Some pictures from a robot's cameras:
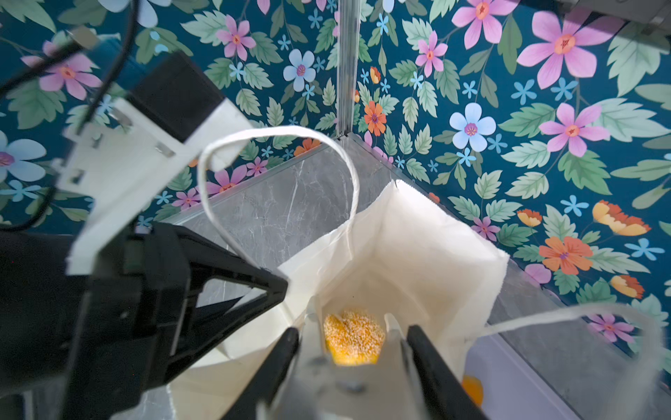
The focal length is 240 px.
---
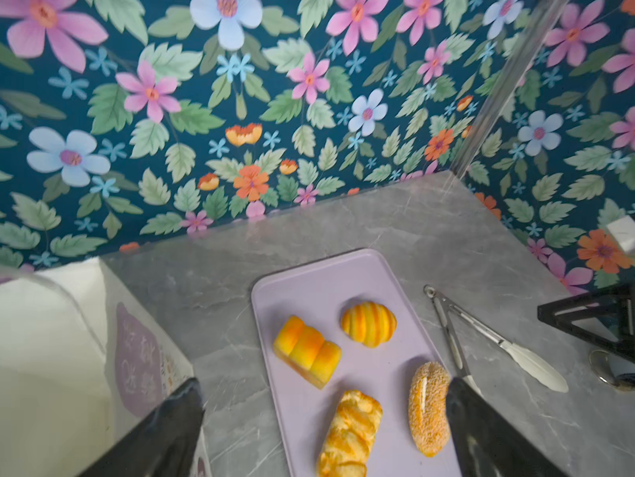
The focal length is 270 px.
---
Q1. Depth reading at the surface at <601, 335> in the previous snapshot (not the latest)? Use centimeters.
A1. 41.7

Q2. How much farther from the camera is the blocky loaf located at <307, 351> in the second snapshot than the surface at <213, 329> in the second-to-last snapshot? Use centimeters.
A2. 22.0

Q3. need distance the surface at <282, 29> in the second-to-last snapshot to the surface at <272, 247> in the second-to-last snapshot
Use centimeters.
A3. 41.0

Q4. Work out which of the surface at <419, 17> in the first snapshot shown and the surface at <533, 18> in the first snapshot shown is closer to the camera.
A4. surface at <533, 18> in the first snapshot shown

